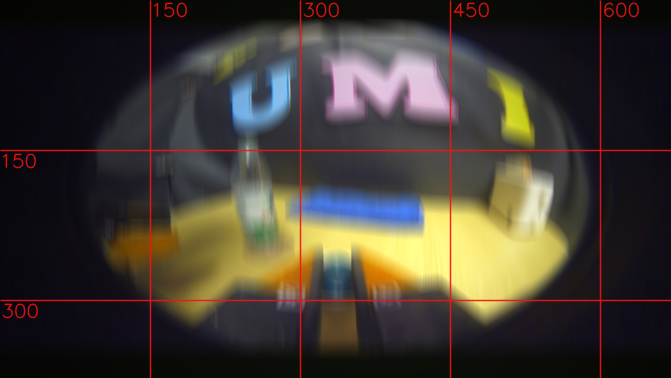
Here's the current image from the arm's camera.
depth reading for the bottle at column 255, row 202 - 21 centimeters
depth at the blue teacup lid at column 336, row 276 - 11 centimeters
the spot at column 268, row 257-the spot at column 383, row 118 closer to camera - The spot at column 268, row 257
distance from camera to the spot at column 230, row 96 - 56 centimeters
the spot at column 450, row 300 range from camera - 5 centimeters
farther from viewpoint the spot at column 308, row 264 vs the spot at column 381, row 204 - The spot at column 381, row 204
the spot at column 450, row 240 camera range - 26 centimeters
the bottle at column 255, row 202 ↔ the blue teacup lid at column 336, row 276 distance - 16 centimeters
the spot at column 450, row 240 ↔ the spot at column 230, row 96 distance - 103 centimeters
